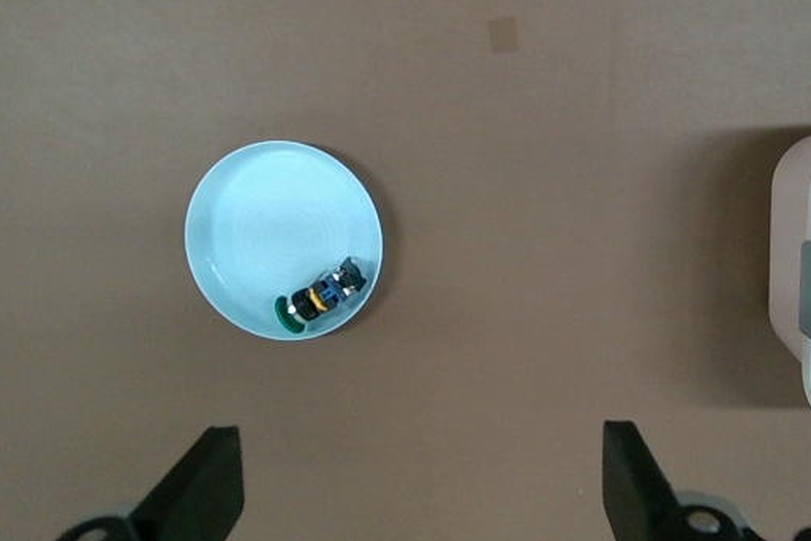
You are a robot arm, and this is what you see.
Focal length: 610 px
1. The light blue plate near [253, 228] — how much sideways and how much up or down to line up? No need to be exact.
The move is 187 mm to the left and 4 mm up.
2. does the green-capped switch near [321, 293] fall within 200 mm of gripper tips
No
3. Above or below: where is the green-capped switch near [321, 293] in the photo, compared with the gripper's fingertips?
The green-capped switch near [321, 293] appears above the gripper's fingertips in the photo.
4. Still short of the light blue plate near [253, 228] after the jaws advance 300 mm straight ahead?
Yes
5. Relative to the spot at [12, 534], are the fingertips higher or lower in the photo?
In the photo, the fingertips appear higher than the spot at [12, 534].
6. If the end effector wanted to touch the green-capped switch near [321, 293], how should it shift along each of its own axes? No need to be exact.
Using the gripper's own axes, the move from the fingertips to the green-capped switch near [321, 293] is 116 mm to the left, 49 mm down and 372 mm forward.
